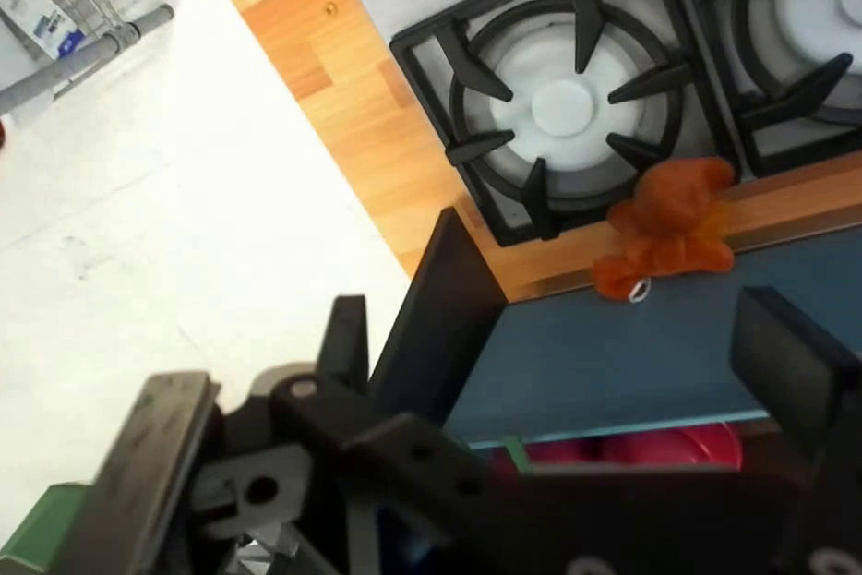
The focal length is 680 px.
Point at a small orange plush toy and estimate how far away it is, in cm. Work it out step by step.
Position in the image: (668, 228)
Edges: (663, 161), (663, 276)
Span in the image = 276 - 161 = 115 px
Physical span: about 5.4 cm
Depth = focal length * physical span / span in the image = 680 * 5.4 / 115 = 31.9 cm
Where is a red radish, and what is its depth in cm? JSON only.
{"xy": [664, 446], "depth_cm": 27.7}
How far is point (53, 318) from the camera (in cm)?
164.5
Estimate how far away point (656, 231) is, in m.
0.316
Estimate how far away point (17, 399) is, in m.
1.912
